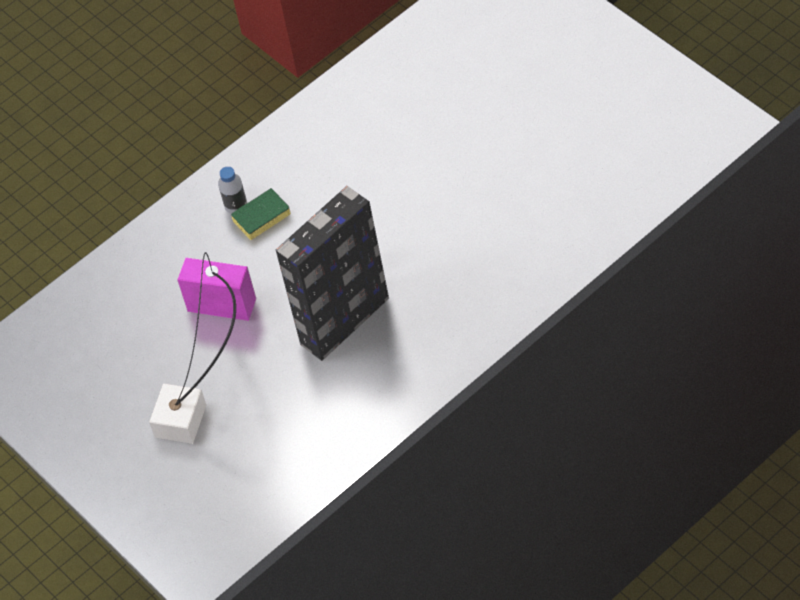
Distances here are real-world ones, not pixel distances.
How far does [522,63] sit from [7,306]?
1576mm

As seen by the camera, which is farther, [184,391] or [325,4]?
[325,4]

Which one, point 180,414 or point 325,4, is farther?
point 325,4

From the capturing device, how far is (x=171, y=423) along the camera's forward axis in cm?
449.9

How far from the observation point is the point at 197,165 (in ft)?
19.893

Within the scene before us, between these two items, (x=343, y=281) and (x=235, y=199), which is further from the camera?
(x=235, y=199)

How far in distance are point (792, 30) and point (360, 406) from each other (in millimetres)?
2068

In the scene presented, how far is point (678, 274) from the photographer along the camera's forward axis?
453.9 cm

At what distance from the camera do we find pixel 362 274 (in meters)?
4.547

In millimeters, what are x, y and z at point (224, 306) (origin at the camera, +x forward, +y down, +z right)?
(4658, 12, -334)

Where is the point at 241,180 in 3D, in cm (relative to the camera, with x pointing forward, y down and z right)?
(478.9, -23.4, -31.0)

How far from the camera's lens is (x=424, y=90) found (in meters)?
4.962

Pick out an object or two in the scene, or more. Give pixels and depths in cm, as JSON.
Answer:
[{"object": "box", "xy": [333, 272], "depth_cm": 446.4}]

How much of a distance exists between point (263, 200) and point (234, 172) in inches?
3.60

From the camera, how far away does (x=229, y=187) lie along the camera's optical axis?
4.771 metres

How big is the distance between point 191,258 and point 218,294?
0.088 m

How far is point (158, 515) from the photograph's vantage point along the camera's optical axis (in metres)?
4.454

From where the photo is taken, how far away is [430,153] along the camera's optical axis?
4867 millimetres
